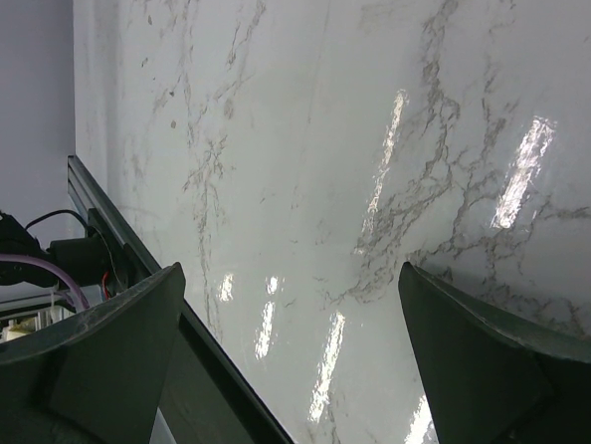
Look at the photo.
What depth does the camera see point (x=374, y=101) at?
Point (x=374, y=101) sits 15.8 centimetres from the camera.

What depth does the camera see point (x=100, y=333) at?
Point (x=100, y=333) sits 8.8 centimetres from the camera.

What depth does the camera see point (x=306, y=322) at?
Point (x=306, y=322) sits 20.6 centimetres from the camera.

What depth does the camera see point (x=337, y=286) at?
Point (x=337, y=286) sits 18.5 centimetres from the camera.

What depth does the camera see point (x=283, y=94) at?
Point (x=283, y=94) sits 20.4 centimetres from the camera.

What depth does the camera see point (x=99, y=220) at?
Point (x=99, y=220) sits 53.5 centimetres from the camera.

